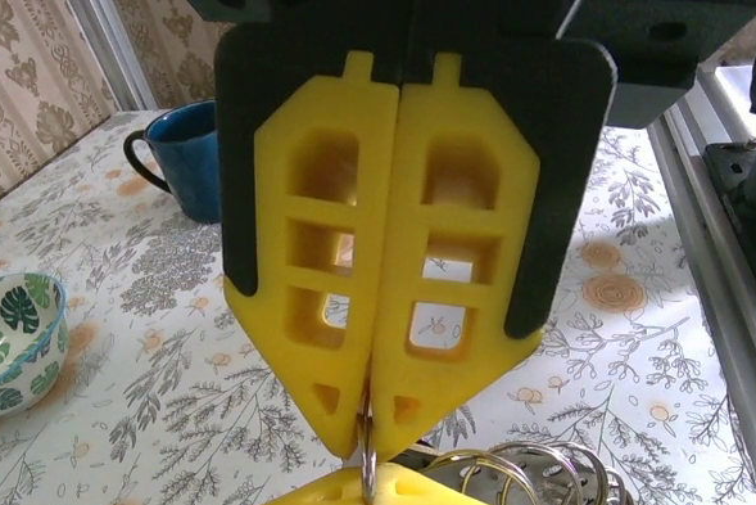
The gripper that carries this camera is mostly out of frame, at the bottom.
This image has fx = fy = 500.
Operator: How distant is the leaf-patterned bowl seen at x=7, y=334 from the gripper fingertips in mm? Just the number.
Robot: 384
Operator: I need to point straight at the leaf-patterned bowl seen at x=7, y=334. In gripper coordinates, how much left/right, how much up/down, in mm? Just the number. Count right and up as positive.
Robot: -267, -107
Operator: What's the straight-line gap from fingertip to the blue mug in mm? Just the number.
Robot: 405
